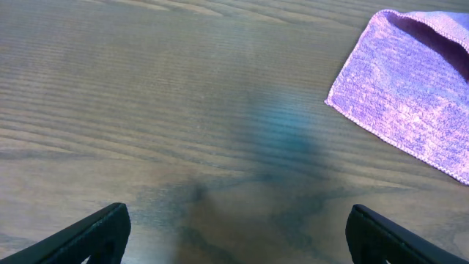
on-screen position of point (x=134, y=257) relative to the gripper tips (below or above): Below
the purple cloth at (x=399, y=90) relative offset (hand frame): Right: 0.159 m, then up: 0.008 m, then forward: 0.152 m
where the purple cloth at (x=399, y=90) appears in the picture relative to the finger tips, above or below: Above
